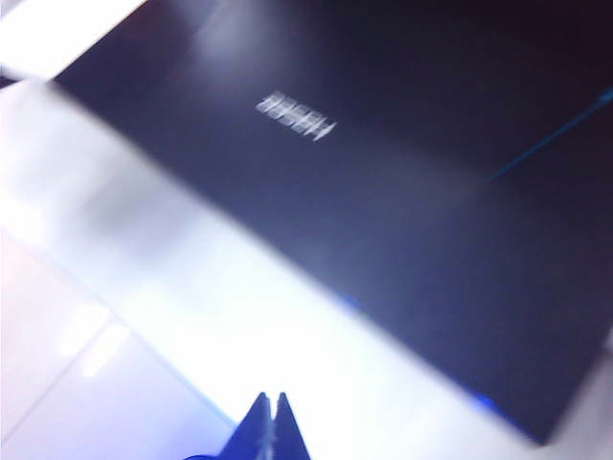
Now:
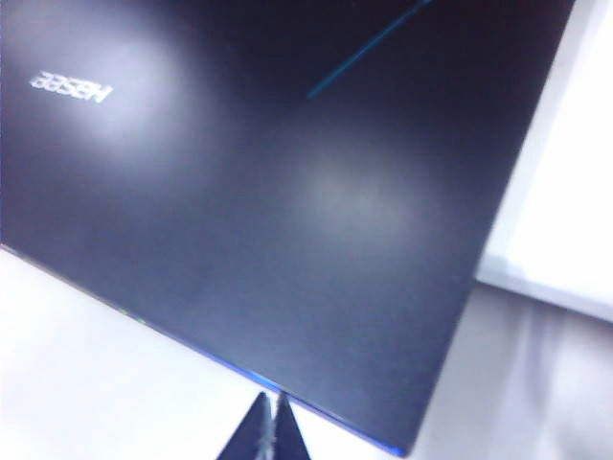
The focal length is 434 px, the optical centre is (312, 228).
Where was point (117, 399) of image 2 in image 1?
[298, 340]
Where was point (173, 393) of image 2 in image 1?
[338, 346]
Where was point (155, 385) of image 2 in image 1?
[325, 338]
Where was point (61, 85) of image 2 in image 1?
[291, 107]
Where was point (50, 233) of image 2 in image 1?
[300, 242]
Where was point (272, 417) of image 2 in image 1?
on the gripper
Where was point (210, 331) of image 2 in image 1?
[418, 344]
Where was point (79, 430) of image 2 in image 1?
[271, 356]
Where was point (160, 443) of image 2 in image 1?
[329, 378]
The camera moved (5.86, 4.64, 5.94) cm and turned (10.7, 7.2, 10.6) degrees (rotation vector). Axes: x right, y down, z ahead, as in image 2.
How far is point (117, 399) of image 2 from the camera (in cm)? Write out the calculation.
Match in image 1: (298, 340)
Lens distortion: small
Without the rotation = (298, 340) rotated by (-10.7, -7.2, -10.6) degrees = (271, 439)
Disparity in x = 271 − 117 = 154 px
Pixels from centre = 271 − 312 = -41 px
Depth = (focal length × move right − pixels from centre × move ahead) ÷ disparity = (434 × 5.86 − (-41) × 5.94) ÷ 154 = (2543.24 − (-243.54)) ÷ 154 = 2786.78 ÷ 154 = 18.1 cm
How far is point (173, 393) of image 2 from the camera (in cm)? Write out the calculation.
Match in image 1: (338, 346)
Lens distortion: small
Without the rotation = (338, 346) rotated by (-10.7, -7.2, -10.6) degrees = (314, 436)
Disparity in x = 314 − 173 = 141 px
Pixels from centre = 314 − 312 = 2 px
Depth = (focal length × move right − pixels from centre × move ahead) ÷ disparity = (434 × 5.86 − 2 × 5.94) ÷ 141 = (2543.24 − 11.88) ÷ 141 = 2531.36 ÷ 141 = 18.0 cm
